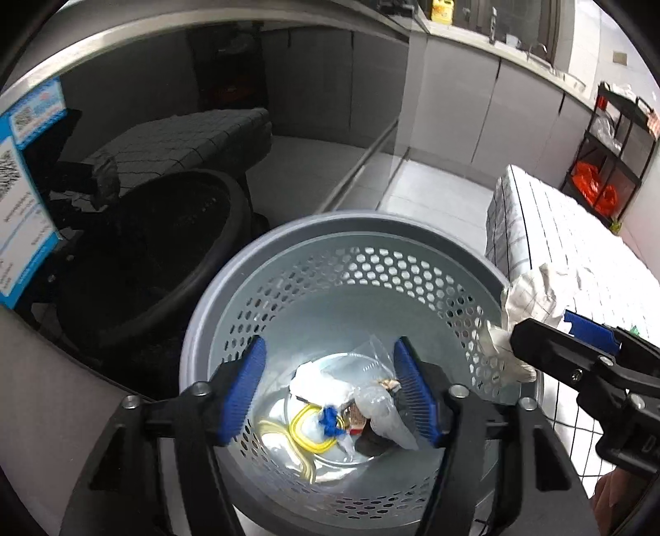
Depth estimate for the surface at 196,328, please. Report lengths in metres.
0.148 m.

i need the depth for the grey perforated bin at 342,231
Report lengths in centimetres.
23.0 cm.

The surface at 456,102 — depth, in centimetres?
89.0 cm.

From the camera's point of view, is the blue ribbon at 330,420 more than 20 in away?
No.

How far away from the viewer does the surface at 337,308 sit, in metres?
0.302 m.

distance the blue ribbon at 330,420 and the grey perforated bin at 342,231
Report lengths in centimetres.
26.6 cm.

